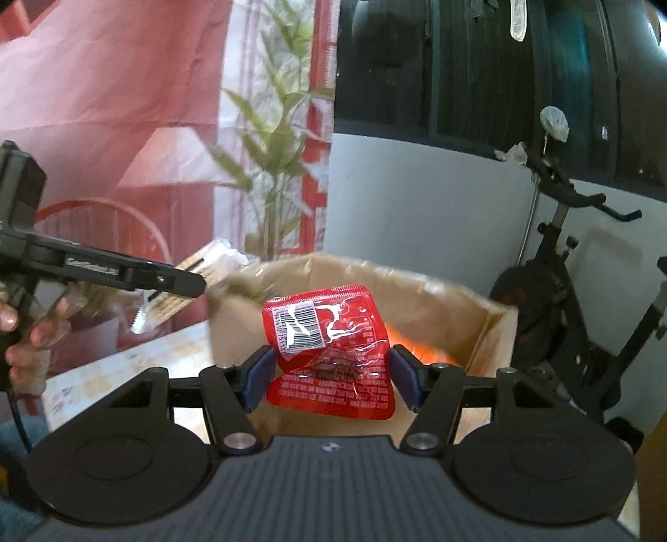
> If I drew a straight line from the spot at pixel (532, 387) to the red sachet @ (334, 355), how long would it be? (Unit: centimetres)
8.8 cm.
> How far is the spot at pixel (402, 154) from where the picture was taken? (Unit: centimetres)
120.4 cm.
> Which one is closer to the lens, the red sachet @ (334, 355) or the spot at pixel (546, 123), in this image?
The red sachet @ (334, 355).
